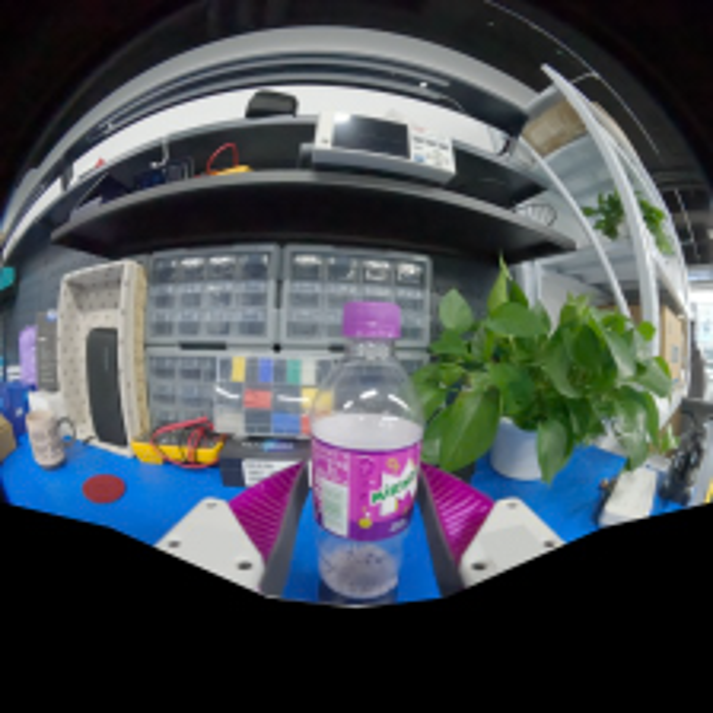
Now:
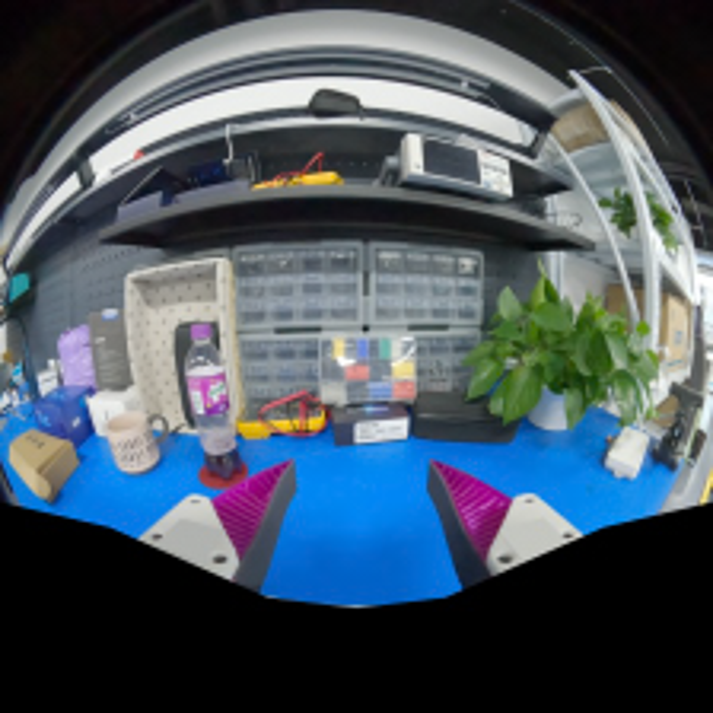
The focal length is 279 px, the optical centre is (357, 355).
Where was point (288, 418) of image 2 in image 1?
[177, 445]
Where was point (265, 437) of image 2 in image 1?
[158, 463]
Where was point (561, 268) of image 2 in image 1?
[539, 288]
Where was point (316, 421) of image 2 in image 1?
[207, 453]
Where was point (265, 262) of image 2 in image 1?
[177, 268]
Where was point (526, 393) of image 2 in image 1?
[475, 429]
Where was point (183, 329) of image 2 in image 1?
[92, 333]
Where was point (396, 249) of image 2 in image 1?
[317, 253]
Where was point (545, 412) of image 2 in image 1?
[514, 457]
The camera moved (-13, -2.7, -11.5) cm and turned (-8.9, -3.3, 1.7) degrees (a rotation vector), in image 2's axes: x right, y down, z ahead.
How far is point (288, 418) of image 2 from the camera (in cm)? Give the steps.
Match in image 1: (177, 445)
Lens distortion: too large to triangulate
Depth by eye ≈ 51.4 cm
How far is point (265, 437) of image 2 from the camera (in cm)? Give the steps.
Match in image 1: (158, 463)
Lens distortion: too large to triangulate
Depth by eye ≈ 51.3 cm
